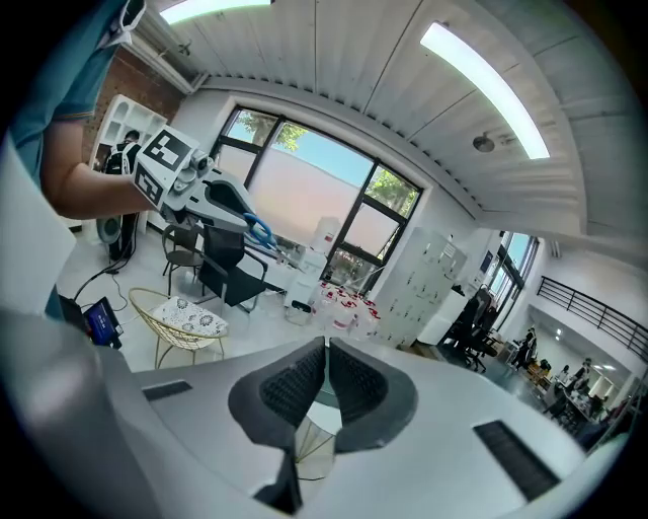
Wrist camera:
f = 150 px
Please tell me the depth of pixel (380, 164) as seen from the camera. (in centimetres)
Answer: About 245.4 centimetres.
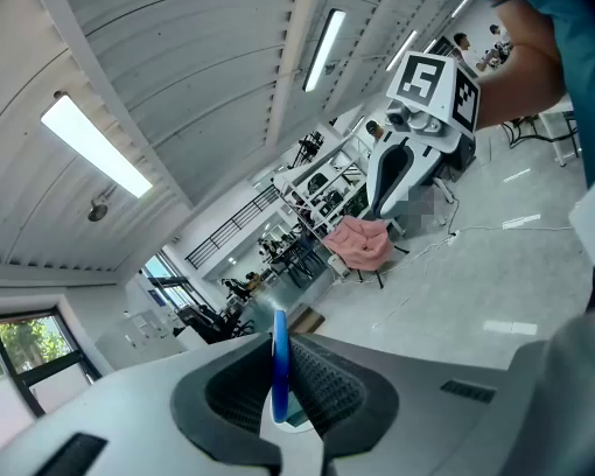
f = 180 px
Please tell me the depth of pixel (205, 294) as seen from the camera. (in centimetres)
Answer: About 509.5 centimetres.
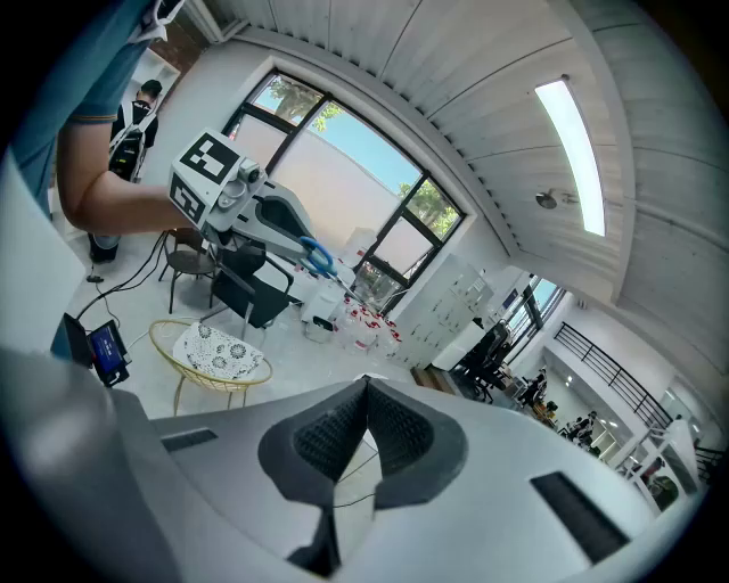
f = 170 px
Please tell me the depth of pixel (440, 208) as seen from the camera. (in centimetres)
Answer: About 270.7 centimetres.
